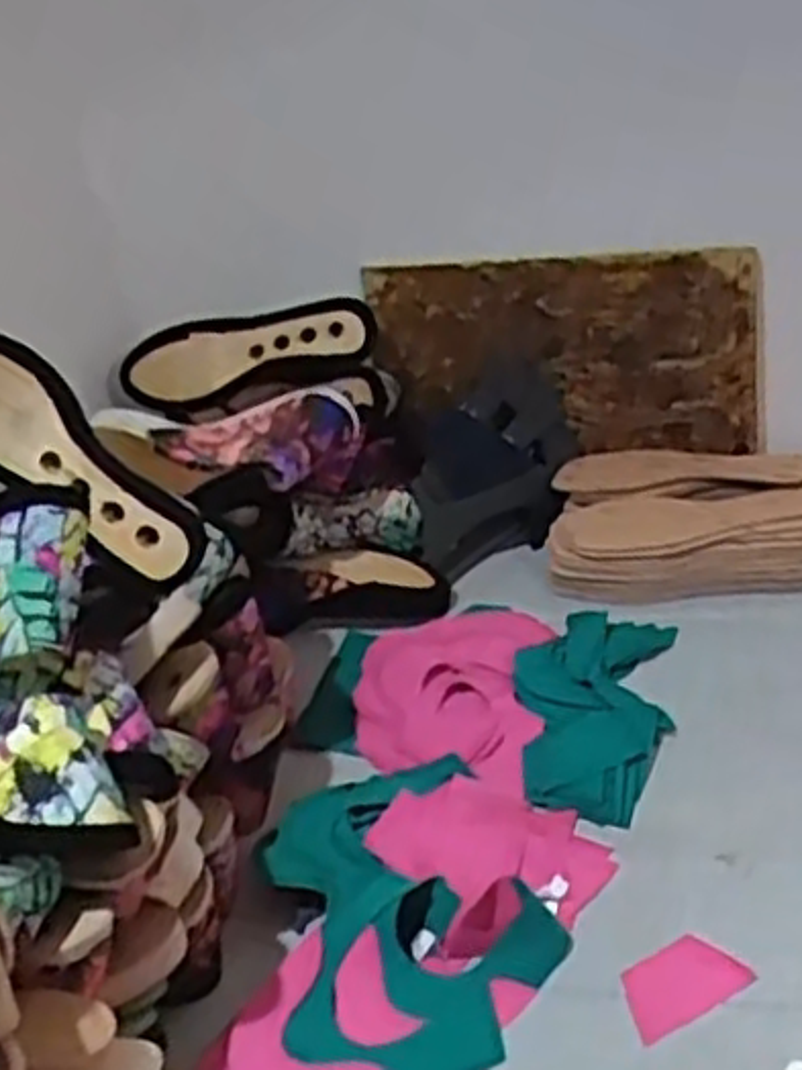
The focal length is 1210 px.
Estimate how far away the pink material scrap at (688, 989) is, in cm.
76.7
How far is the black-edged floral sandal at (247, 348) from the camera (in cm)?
115.0
